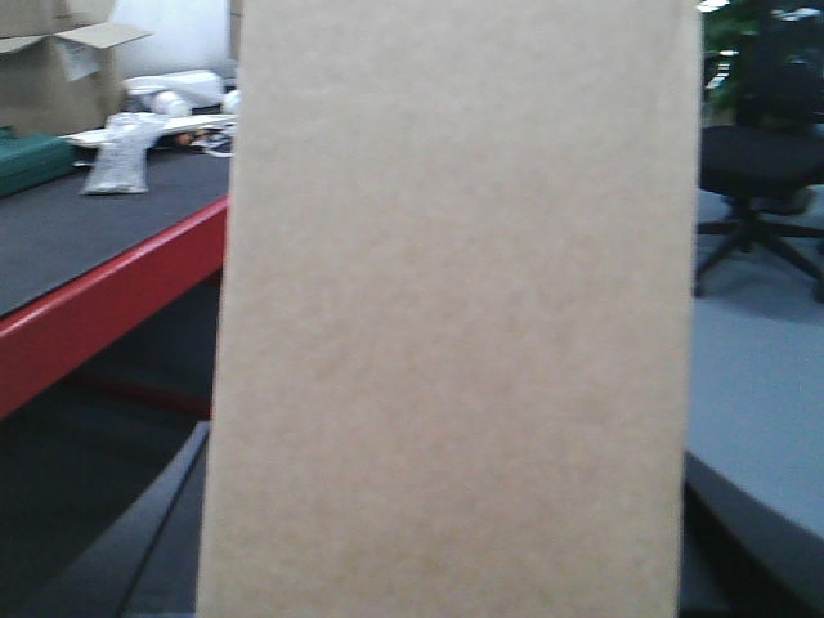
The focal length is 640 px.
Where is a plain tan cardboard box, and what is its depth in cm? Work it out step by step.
Position in the image: (451, 404)
Edge pixels: (222, 300), (688, 319)
Apparent size = √((688 − 222)² + (319 − 300)²) = 466 px
Physical size ≈ 5.3 cm
Depth = focal length × physical size / apparent size = 640 × 5.3 / 466 = 7.3 cm
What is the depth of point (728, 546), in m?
0.074
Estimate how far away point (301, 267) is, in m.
0.074
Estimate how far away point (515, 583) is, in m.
0.071
